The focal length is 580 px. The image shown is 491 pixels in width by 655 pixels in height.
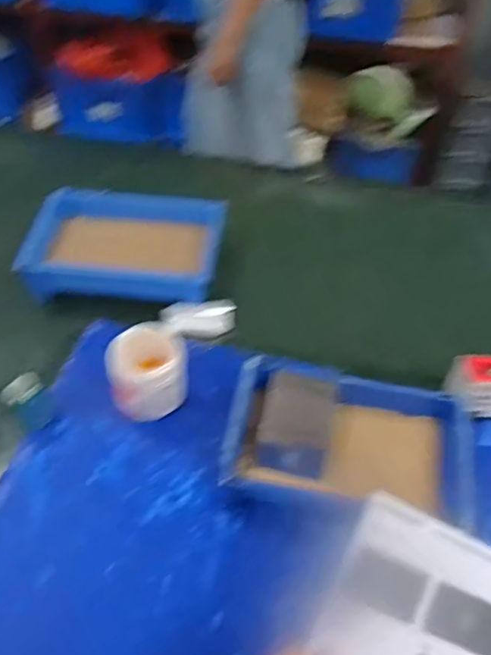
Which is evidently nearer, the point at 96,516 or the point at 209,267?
the point at 96,516

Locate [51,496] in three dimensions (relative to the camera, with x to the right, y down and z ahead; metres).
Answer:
(-0.258, 0.225, 0.736)

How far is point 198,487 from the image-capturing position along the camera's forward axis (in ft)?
2.50

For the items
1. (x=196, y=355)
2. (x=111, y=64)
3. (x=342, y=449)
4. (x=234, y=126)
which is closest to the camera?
(x=342, y=449)

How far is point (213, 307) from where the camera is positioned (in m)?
0.95

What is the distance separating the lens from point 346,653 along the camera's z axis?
19.45 inches

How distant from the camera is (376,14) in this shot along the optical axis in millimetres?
1997

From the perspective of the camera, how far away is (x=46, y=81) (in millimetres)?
2440

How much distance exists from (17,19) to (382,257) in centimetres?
205.4

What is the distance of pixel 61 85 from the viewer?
2.44 metres

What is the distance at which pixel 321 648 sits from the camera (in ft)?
1.60

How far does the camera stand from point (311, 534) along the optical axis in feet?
2.27

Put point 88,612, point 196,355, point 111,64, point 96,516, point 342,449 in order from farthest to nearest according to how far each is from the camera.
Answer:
point 111,64, point 196,355, point 342,449, point 96,516, point 88,612

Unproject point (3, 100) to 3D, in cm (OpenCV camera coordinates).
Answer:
(-97.3, -89.7, 238.5)

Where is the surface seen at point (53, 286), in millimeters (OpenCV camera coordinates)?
(-302, -62, 905)

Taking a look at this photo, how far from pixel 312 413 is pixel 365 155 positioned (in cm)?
177.2

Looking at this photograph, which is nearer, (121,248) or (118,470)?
(118,470)

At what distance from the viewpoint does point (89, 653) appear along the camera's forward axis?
61.9 cm

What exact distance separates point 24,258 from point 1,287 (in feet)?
0.27

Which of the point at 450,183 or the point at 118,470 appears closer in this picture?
the point at 118,470

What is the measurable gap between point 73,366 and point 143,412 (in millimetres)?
160

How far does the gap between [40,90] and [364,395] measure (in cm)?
218.9

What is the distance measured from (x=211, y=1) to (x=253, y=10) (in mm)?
137
